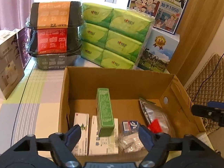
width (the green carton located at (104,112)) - 0.03 metres.
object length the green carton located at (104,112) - 0.13 metres.
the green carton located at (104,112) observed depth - 0.30 metres.
